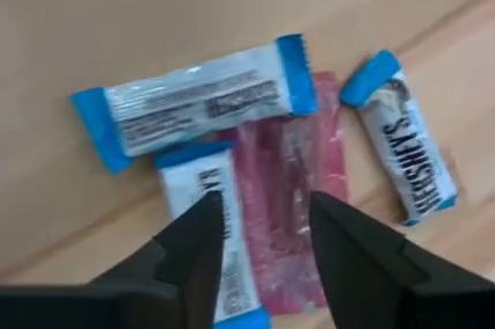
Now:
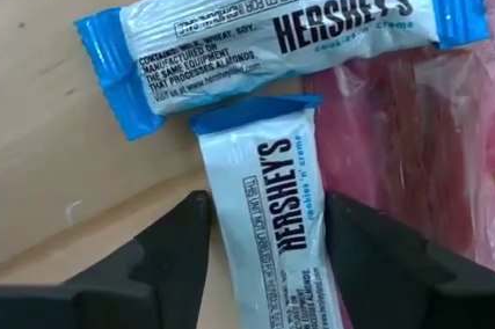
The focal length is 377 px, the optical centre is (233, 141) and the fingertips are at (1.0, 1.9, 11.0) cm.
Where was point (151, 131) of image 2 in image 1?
[124, 167]
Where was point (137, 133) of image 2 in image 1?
[117, 169]
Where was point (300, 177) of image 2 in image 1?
[225, 192]
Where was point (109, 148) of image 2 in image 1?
[89, 181]
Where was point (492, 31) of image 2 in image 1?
[318, 105]
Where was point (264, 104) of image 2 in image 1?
[201, 148]
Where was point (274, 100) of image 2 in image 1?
[206, 145]
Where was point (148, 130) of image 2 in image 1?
[123, 167]
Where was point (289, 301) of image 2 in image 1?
[223, 276]
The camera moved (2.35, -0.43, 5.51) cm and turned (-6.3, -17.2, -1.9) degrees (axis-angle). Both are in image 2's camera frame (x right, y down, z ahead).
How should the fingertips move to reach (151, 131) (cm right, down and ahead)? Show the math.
Match in image 1: (124, 167)
Lens distortion: small
With the camera's turn undone = (124, 167) rotated by (6.3, 17.2, 1.9) degrees = (240, 123)
Disparity in x = 240 - 151 = 89 px
Pixels from centre = 240 - 233 = 7 px
Depth = (focal length * move right - pixels from centre * move ahead) / disparity = (377 * 2.35 - 7 * 5.51) / 89 = (885.95 - 38.57) / 89 = 847.38 / 89 = 9.5 cm
Right of the camera = (x - centre x) * depth / focal length = (151 - 233) * 9.5 / 377 = -2.1 cm
Down from the camera = (y - centre y) * depth / focal length = (131 - 141) * 9.5 / 377 = -0.3 cm
From the fingertips = (right, down, depth) - fingertips = (-2.1, -0.3, 9.5) - (1.0, 1.9, 11.0) = (-3.1, -2.2, -1.5) cm
Between the fingers? no
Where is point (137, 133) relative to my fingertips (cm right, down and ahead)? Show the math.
Match in image 1: (117, 169)
Lens distortion: small
With the camera's turn undone = (117, 169) rotated by (6.3, 17.2, 1.9) degrees = (234, 125)
Disparity in x = 234 - 137 = 97 px
Pixels from centre = 234 - 233 = 1 px
Depth = (focal length * move right - pixels from centre * move ahead) / disparity = (377 * 2.35 - 1 * 5.51) / 97 = (885.95 - 5.51) / 97 = 880.44 / 97 = 9.1 cm
Right of the camera = (x - centre x) * depth / focal length = (137 - 233) * 9.1 / 377 = -2.3 cm
Down from the camera = (y - centre y) * depth / focal length = (133 - 141) * 9.1 / 377 = -0.2 cm
From the fingertips = (right, down, depth) - fingertips = (-2.3, -0.2, 9.1) - (1.0, 1.9, 11.0) = (-3.3, -2.1, -1.9) cm
Between the fingers? no
